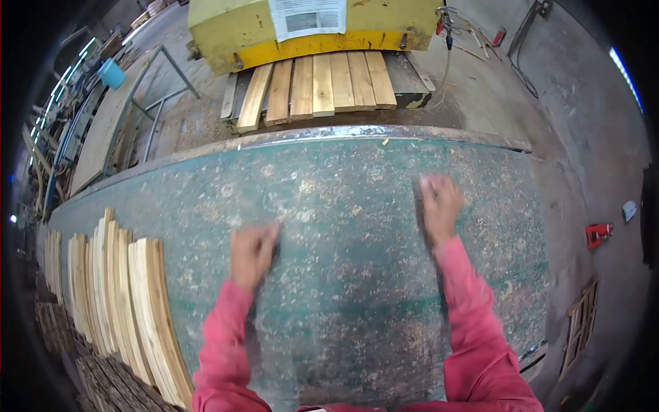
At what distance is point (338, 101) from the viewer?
1.625 feet

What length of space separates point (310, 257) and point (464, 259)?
1.006ft

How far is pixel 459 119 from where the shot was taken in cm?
136.5

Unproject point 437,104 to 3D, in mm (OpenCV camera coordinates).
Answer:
(826, -900, 1396)

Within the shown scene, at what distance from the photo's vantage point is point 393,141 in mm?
485

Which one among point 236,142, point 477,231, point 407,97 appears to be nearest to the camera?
point 477,231

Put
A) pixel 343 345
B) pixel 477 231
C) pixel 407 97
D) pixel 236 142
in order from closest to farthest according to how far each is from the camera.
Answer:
pixel 343 345, pixel 477 231, pixel 236 142, pixel 407 97

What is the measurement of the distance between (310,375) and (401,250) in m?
0.35

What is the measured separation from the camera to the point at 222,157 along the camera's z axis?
0.48 m

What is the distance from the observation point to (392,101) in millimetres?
497

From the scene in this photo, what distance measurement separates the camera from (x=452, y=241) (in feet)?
1.14

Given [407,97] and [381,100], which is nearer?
[381,100]

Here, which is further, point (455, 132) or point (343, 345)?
point (455, 132)

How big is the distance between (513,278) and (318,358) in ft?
1.78

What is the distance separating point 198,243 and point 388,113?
4.641 ft

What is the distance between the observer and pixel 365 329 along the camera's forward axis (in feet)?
1.29

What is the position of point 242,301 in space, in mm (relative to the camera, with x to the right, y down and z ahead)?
(-158, 147, 316)

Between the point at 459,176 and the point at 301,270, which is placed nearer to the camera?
the point at 301,270

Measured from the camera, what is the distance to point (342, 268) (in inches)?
16.78

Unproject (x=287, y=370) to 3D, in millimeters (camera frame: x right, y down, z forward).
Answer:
(-105, 343, 367)

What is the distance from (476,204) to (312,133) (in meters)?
0.46

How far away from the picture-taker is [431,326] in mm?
393

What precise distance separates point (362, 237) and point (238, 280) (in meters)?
0.26
